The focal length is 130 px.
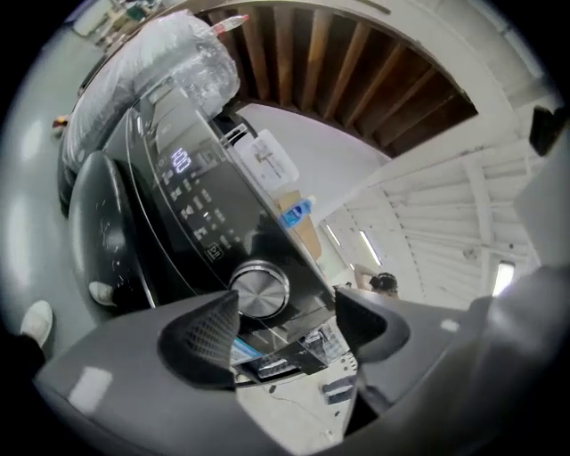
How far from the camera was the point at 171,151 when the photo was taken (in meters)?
0.127

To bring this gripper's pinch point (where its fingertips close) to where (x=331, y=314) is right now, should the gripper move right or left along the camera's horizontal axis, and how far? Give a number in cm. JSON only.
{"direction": "right", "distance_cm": 5.4}

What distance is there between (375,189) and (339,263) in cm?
320.4

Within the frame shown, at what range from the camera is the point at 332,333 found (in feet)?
2.724

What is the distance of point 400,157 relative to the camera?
1.310 meters

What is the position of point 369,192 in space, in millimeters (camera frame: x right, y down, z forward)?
(1790, -757, 2607)

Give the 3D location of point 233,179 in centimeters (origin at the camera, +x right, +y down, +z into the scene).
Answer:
(-5.8, -5.3, 13.7)

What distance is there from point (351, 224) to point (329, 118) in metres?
3.411

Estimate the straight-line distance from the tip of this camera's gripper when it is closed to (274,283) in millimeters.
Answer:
30

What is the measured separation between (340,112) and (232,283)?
1949 mm

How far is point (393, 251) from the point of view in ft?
9.514

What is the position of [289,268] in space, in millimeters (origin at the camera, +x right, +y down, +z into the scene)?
(3, 46, 147)

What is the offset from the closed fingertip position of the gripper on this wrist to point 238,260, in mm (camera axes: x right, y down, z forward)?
(-61, -17, 31)

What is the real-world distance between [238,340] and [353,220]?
4466 millimetres

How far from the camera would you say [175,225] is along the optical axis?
0.131m

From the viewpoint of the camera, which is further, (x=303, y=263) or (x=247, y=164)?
(x=247, y=164)

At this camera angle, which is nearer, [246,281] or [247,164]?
[246,281]

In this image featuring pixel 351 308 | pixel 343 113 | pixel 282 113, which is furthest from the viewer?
pixel 282 113

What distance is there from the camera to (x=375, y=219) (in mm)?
2955

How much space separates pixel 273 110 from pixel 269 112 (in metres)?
0.064

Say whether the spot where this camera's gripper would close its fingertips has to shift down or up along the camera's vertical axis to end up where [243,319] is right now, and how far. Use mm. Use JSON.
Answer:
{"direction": "down", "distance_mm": 63}

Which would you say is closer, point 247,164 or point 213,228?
point 213,228

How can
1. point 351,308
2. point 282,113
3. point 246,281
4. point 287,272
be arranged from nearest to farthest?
point 351,308
point 246,281
point 287,272
point 282,113

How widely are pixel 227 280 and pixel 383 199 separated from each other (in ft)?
9.928

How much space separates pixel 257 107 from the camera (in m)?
1.417

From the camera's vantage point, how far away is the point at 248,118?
56.65 inches

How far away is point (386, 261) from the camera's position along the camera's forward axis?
11.359 feet
